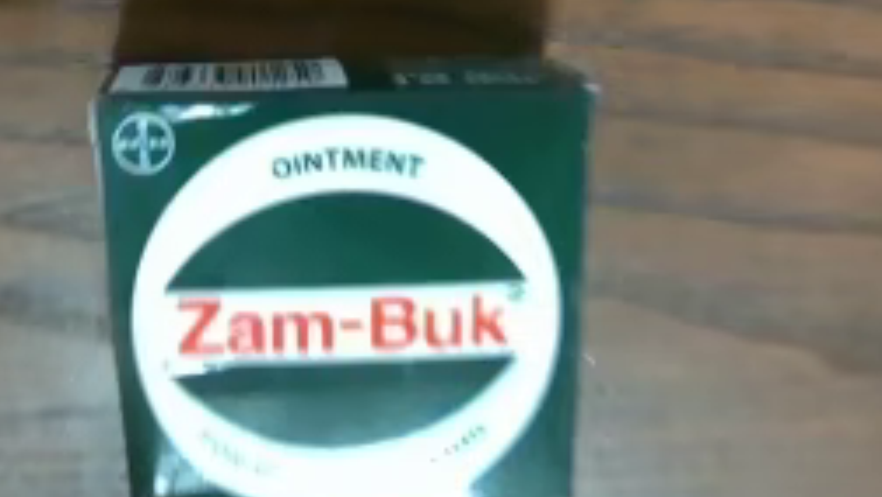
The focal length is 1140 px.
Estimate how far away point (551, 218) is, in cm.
14.6
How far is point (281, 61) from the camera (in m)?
0.163
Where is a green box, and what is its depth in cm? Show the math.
Position in the image: (344, 201)
Edge pixels: (111, 298), (579, 286)
Span in the image = √((579 − 111)² + (298 − 286)²) = 468 px
Actual span ≈ 6.1 cm
Distance = focal length × actual span ÷ span in the image = 1140 × 6.1 ÷ 468 = 14.9 cm
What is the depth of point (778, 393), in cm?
18.5
